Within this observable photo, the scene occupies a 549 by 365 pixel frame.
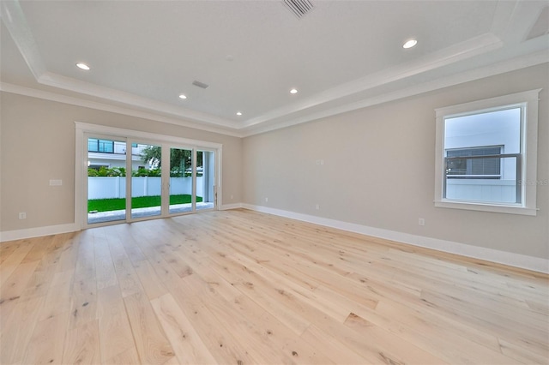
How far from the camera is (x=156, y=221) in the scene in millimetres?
4898

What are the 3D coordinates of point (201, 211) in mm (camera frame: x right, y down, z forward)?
(-2404, 942, 6125)

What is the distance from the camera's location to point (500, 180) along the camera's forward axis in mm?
2783

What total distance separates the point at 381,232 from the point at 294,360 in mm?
3248

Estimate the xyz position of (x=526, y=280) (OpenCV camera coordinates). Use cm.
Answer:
(300, 117, 223)

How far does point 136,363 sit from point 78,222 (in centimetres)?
441

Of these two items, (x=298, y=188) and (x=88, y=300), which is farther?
(x=298, y=188)

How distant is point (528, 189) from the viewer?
98.7 inches

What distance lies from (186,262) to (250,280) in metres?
1.02

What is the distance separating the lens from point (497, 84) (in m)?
2.73

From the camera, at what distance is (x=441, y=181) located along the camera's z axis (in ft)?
10.4

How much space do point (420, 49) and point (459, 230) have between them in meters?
2.81

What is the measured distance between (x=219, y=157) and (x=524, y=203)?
22.1 ft

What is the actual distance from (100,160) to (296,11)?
516 centimetres

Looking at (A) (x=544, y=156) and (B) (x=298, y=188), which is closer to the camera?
(A) (x=544, y=156)

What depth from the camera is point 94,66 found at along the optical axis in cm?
308

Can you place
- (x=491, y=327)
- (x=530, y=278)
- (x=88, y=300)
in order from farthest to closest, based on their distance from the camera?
(x=530, y=278) → (x=88, y=300) → (x=491, y=327)

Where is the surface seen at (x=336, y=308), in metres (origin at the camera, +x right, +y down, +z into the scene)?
(0.57, 1.15, 1.71)

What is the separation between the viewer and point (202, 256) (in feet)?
9.12

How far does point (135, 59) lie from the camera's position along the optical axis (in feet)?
9.52

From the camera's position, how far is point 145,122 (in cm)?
491

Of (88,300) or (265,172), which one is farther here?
(265,172)

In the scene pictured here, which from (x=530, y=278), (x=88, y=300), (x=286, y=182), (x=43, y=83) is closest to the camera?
(x=88, y=300)
